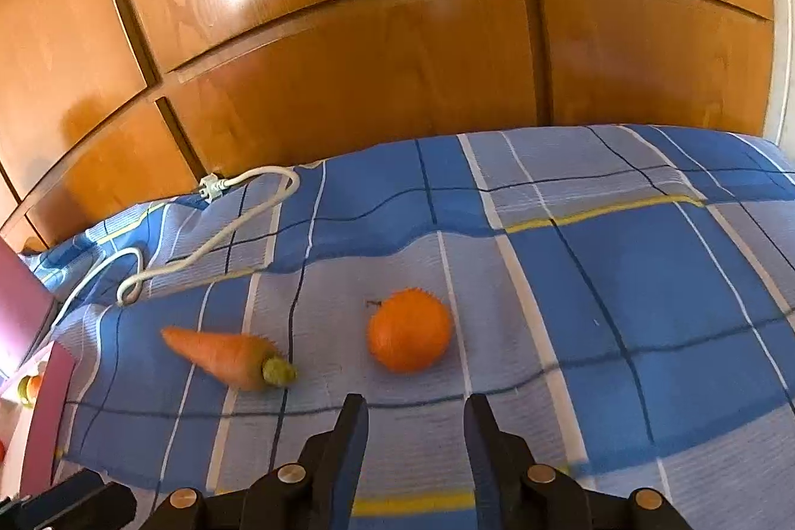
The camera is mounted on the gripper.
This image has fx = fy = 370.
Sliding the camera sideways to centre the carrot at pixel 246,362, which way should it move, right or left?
Left.
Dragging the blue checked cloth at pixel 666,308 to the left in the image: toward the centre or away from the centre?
Toward the centre.
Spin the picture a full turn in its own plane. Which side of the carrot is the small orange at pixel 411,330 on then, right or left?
Right.
